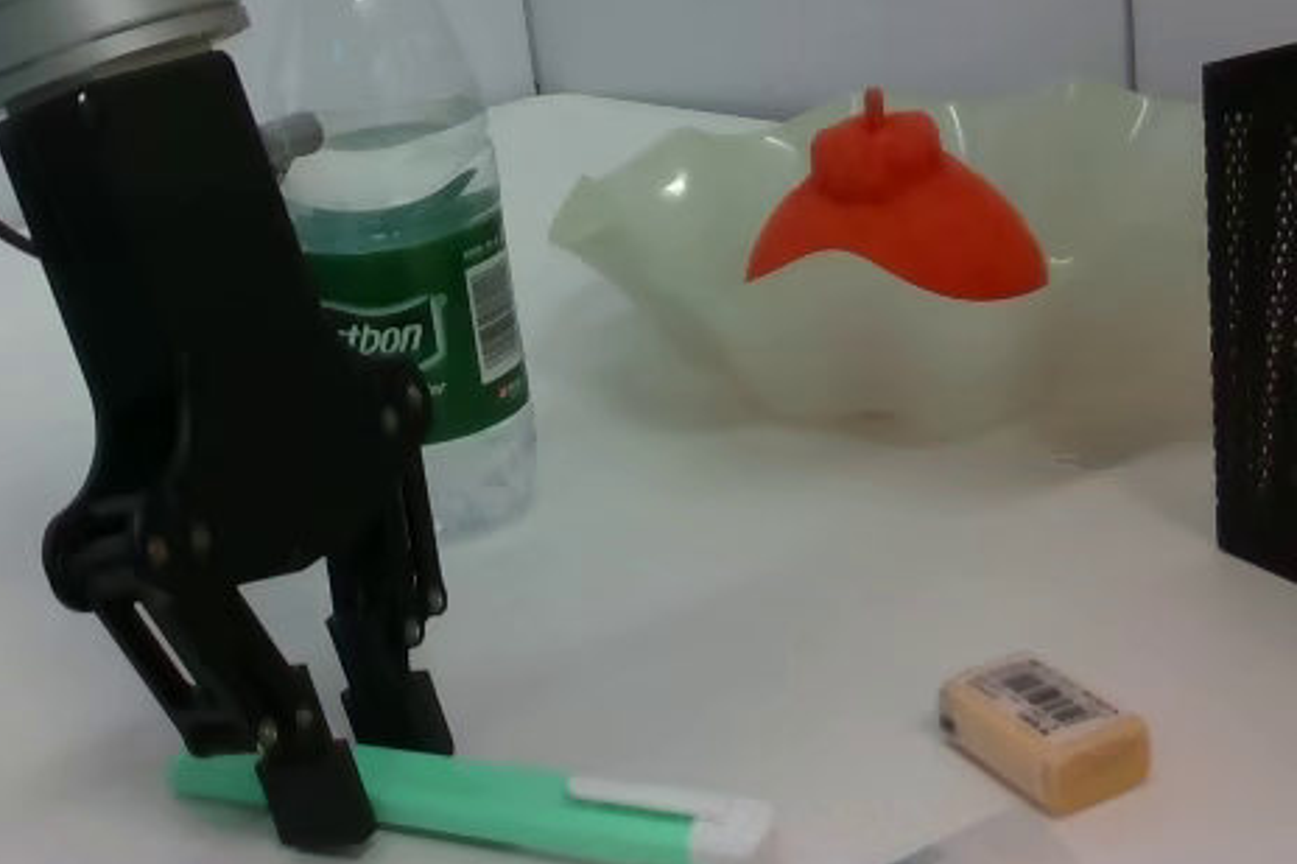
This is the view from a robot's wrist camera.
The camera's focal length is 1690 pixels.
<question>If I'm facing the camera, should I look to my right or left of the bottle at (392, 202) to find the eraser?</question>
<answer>left</answer>
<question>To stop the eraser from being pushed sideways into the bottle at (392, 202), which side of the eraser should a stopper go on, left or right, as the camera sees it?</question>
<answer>left</answer>
